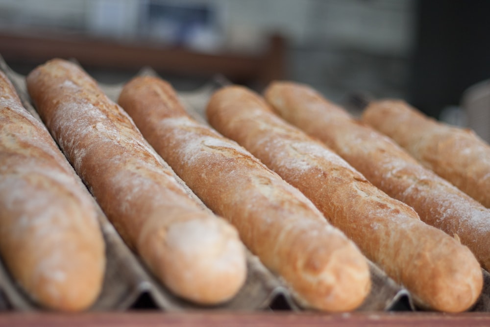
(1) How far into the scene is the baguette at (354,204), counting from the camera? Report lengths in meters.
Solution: 0.749 meters
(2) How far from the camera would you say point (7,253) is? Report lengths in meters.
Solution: 0.597 meters
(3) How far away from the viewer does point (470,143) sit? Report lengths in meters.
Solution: 0.909 meters
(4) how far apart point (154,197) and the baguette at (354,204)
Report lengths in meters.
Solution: 0.195 meters
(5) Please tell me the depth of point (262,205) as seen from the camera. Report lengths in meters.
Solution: 0.686 meters
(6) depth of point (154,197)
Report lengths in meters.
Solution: 0.657 meters
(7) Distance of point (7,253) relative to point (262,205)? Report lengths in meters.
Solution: 0.208 meters
